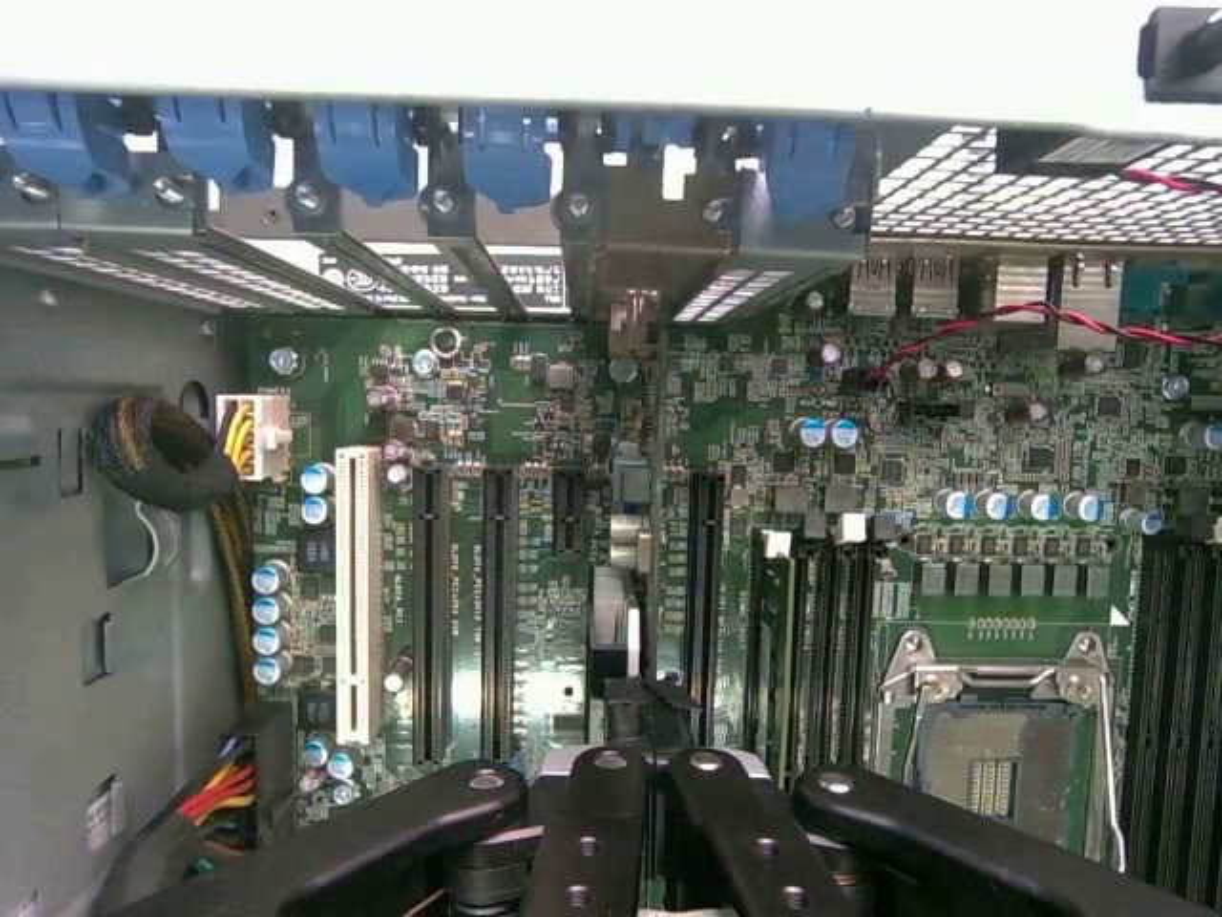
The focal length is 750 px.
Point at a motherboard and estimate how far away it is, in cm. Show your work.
Position in the image: (881, 568)
Edge pixels: (257, 545), (1140, 589)
Apparent size = √((1140 − 257)² + (589 − 545)²) = 884 px
Real size ≈ 27.4 cm
Distance from the camera = focal length × real size / apparent size = 750 × 27.4 / 884 = 23.2 cm
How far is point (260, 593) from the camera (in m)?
0.221
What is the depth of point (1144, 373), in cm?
23.0
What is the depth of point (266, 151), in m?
0.106
